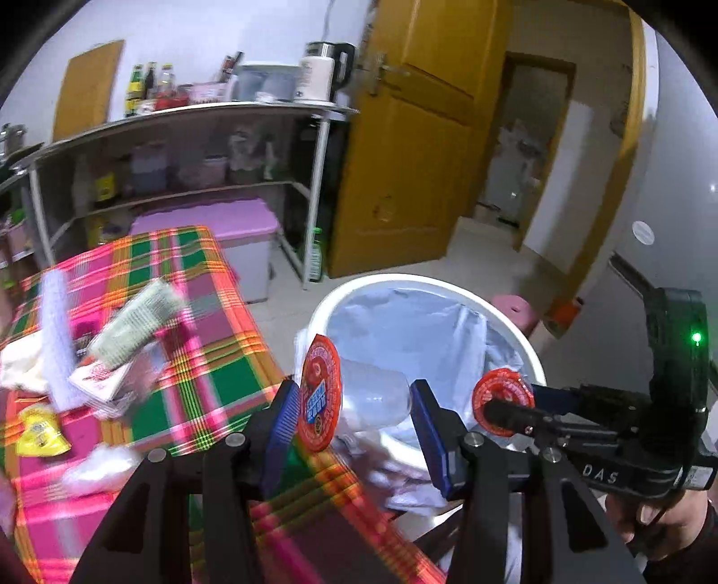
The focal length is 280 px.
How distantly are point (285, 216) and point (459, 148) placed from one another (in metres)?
0.946

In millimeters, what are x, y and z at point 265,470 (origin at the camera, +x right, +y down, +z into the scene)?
(-26, 45, 68)

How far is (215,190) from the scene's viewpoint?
908mm

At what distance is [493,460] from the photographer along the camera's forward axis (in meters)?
0.064

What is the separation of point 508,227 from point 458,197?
6.236 ft

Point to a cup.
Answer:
(377, 395)

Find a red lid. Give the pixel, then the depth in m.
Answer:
(320, 400), 0.103 m

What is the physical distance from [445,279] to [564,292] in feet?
2.163

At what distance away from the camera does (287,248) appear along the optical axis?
127.3cm

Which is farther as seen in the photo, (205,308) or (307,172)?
(307,172)

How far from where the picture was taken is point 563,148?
4.874 ft

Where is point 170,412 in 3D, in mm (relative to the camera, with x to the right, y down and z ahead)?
(-133, 70, 156)

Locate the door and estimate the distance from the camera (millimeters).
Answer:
(417, 148), 1013 millimeters

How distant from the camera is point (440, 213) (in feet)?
4.513

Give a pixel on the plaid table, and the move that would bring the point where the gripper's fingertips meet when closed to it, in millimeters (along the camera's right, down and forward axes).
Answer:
(201,359), offset (-125, 2, 67)

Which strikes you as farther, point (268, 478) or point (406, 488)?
point (406, 488)

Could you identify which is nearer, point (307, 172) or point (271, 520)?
point (271, 520)

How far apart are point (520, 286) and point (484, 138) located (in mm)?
995

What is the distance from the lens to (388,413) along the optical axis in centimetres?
10.9

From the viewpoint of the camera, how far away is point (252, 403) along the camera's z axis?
0.180 m

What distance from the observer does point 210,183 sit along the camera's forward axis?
892 mm
